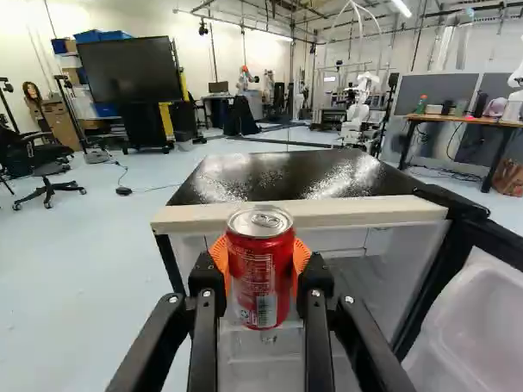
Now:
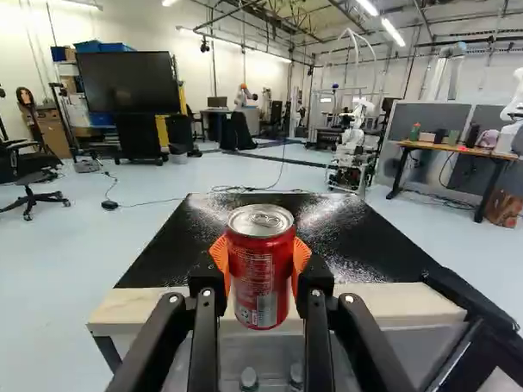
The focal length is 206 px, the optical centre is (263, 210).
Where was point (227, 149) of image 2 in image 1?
[230, 135]
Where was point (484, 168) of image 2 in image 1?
[492, 137]
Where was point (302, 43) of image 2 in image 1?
[303, 19]
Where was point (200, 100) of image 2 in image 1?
[201, 86]
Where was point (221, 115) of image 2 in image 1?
[223, 101]
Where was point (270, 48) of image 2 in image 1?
[270, 27]
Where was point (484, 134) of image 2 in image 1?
[492, 103]
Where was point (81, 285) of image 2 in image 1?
[107, 260]
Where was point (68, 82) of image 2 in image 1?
[71, 74]
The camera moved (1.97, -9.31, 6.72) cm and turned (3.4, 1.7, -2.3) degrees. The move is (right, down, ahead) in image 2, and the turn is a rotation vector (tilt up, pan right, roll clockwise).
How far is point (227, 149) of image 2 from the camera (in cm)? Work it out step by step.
Match in image 1: (230, 135)
Lens distortion: small
Corrected for the turn = (230, 135) rotated by (-3.4, -1.7, 2.3) degrees = (227, 147)
Disparity in y = 147 - 149 = -2 px, too small to triangulate
Depth ≈ 570.0 cm
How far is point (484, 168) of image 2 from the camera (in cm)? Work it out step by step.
Match in image 1: (492, 137)
Lens distortion: too large to triangulate
Depth ≈ 241.4 cm
